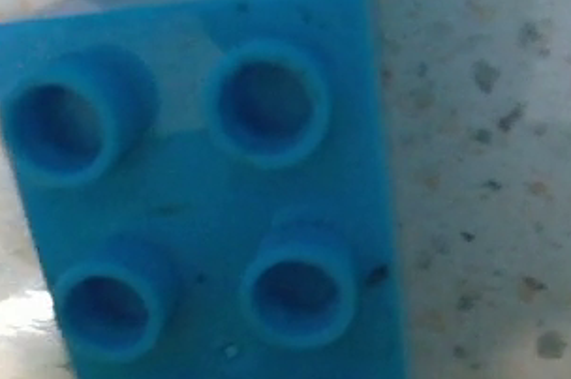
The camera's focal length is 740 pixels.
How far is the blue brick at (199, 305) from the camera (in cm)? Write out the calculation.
Physical size: about 3.0 cm
Edges: (58, 320), (399, 284)
Size in pixels = sqrt((399 - 58)^2 + (320 - 284)^2) = 343 px
Depth = focal length * physical size / size in pixels = 740 * 3.0 / 343 = 6.5 cm
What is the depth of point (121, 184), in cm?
6.3
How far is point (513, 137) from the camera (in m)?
0.079
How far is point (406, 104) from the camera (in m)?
0.078
